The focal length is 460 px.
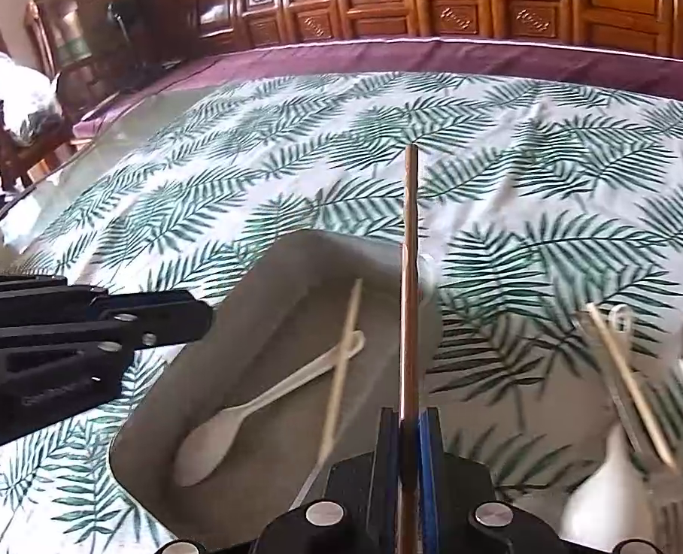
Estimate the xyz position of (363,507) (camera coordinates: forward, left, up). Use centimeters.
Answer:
(8.1, -0.3, -4.4)

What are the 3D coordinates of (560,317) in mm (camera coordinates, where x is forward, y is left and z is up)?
(282, -144, -26)

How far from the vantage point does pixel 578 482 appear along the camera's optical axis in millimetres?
203

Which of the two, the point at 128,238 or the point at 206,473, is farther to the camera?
the point at 128,238

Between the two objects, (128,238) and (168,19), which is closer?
(128,238)

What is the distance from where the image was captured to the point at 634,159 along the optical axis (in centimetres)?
39.1

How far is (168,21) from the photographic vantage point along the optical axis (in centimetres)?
171.2

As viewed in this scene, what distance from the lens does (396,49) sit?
113.0cm

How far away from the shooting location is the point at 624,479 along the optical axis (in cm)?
17.6

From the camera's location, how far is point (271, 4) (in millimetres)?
1423

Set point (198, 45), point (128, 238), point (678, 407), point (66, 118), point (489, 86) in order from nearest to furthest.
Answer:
1. point (678, 407)
2. point (128, 238)
3. point (489, 86)
4. point (66, 118)
5. point (198, 45)

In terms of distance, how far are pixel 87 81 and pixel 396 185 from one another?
1683 millimetres

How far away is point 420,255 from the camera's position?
0.358m

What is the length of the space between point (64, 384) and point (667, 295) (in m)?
0.348

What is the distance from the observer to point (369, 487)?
8.7cm

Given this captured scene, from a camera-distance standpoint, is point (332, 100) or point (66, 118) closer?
point (332, 100)

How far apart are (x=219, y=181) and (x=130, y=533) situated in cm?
40.3

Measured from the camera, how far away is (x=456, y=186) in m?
0.415

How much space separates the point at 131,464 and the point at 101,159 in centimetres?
68.9

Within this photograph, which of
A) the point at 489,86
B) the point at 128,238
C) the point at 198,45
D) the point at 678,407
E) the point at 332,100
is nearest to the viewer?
the point at 678,407

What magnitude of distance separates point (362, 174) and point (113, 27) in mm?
1713

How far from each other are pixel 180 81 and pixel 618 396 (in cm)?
161.8

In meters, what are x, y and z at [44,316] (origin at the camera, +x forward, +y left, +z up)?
(0.173, 0.132, -0.014)
